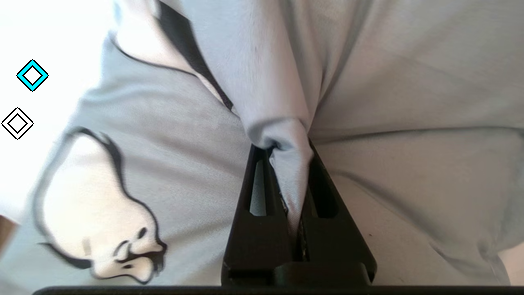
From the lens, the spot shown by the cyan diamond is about 35.9 cm away.
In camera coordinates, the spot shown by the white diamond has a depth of 37.4 cm.
